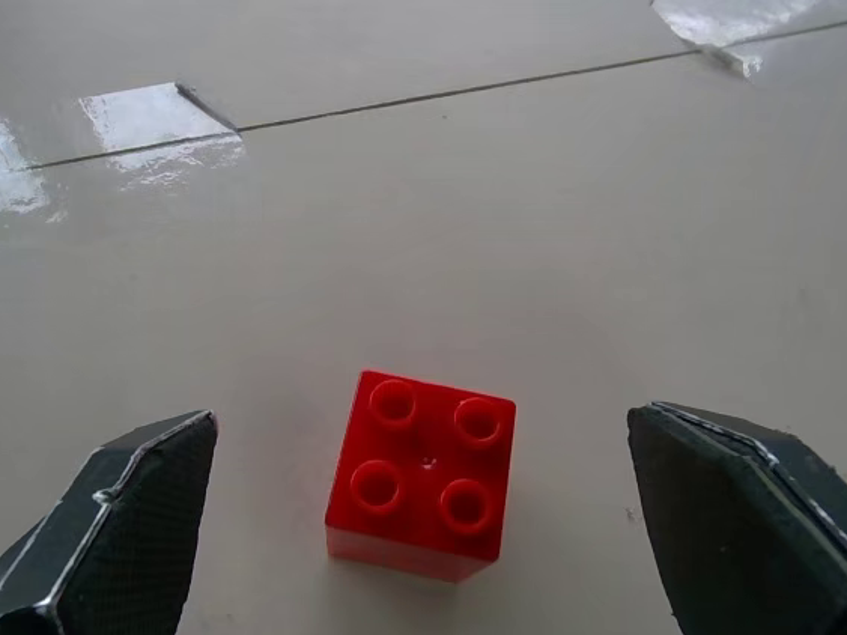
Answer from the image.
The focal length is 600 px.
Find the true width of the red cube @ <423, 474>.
3.1 centimeters
